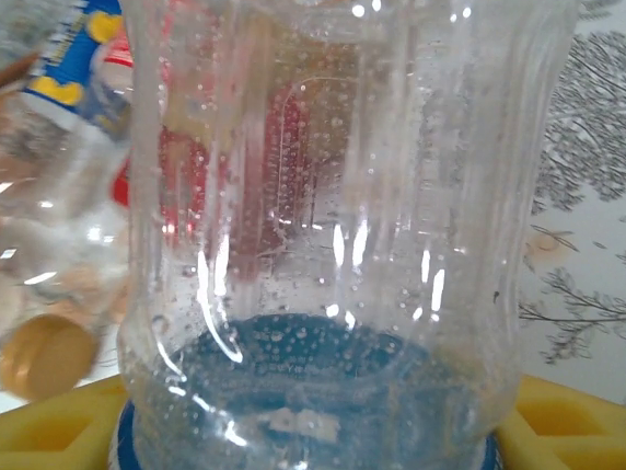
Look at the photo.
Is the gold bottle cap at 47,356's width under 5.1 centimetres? yes
